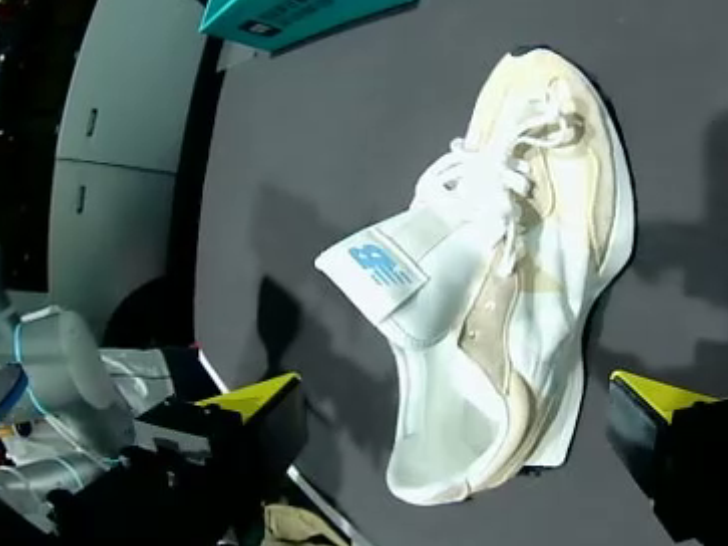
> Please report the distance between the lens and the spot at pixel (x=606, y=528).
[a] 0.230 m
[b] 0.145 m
a
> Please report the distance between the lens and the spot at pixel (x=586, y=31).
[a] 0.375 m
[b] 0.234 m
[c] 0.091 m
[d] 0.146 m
b
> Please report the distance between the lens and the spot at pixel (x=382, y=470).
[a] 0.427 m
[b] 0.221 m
a
